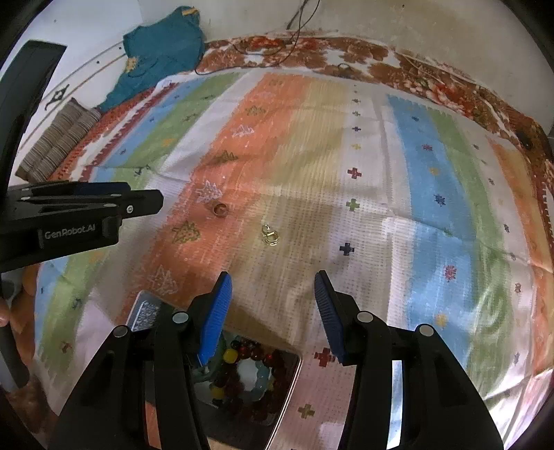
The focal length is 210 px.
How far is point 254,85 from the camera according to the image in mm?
430

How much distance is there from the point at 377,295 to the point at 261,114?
1.169 ft

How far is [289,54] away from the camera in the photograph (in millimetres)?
536

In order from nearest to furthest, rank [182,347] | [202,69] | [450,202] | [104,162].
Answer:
[182,347]
[450,202]
[104,162]
[202,69]

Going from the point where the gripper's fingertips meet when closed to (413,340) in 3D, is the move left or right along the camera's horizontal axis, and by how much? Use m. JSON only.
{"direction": "right", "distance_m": 0.053}

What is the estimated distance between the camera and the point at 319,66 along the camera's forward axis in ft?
1.626

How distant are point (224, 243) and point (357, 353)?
8.05 inches

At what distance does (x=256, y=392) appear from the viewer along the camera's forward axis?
15.5cm

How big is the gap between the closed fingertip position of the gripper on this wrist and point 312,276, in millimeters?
94

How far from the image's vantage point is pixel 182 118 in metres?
0.389

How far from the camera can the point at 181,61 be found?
55.1 cm

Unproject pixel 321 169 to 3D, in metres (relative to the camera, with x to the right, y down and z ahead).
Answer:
(0.062, -0.078, 0.282)

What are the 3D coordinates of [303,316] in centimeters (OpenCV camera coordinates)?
(2.6, 8.9, 19.5)

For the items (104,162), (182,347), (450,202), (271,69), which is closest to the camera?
(182,347)

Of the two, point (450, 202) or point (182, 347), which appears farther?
point (450, 202)

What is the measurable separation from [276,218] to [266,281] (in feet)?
0.254

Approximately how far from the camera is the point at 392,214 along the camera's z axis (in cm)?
23.6

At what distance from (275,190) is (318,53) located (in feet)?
2.005

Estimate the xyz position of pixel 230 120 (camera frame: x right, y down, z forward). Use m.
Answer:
(-0.086, -0.199, 0.361)

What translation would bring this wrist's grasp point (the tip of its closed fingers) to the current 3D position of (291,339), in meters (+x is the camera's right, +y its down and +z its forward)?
(0.013, 0.073, 0.057)

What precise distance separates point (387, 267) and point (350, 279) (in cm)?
4.6

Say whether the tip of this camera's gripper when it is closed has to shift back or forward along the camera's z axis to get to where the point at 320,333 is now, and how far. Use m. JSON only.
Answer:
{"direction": "forward", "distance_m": 0.055}

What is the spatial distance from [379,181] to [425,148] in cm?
16.0

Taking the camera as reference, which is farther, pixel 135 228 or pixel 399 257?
pixel 135 228

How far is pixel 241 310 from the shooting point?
204 mm

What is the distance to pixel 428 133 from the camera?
33.1 centimetres
